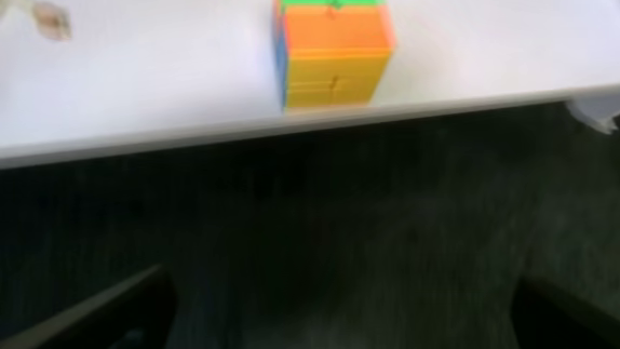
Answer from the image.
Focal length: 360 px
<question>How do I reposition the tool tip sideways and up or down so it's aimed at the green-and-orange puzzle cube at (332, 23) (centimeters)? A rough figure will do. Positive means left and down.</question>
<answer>(1, -5)</answer>
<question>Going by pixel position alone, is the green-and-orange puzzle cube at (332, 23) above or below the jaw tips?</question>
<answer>above</answer>
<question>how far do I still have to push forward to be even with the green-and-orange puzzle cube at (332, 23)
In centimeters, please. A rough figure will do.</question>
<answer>11</answer>
